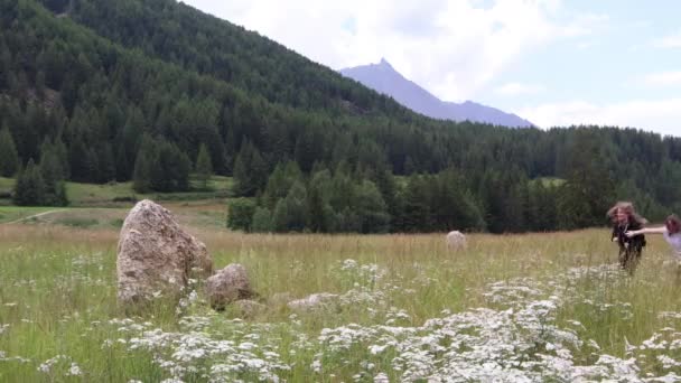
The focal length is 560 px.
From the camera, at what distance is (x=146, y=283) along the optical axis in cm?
743

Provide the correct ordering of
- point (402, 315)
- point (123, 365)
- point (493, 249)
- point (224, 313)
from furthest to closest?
1. point (493, 249)
2. point (224, 313)
3. point (402, 315)
4. point (123, 365)

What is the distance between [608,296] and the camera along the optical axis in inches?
254

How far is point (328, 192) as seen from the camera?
7250cm

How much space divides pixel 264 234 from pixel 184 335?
13.6m

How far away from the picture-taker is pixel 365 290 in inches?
296

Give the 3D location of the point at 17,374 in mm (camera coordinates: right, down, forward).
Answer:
(-2432, 1378, 4215)

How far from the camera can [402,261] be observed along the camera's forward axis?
34.4 feet

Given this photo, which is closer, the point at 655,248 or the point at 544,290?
the point at 544,290

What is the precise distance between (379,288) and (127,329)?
3929 mm

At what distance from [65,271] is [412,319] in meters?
6.52

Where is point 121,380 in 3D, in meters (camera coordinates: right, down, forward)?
(-1.62, 1.40, 4.15)

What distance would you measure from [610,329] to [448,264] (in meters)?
4.56

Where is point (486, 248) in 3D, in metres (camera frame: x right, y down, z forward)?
(3.48, 1.34, 13.31)

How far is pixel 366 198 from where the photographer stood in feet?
243

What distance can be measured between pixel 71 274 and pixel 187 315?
375 cm

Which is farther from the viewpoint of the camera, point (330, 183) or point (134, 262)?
point (330, 183)

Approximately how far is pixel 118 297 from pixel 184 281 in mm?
1083

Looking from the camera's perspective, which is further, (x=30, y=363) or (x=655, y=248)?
(x=655, y=248)

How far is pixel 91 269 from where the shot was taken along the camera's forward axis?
32.4 ft

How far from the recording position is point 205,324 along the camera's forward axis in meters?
5.13

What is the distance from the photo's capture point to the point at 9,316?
6195 millimetres

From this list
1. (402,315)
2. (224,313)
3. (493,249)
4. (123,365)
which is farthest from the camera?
(493,249)
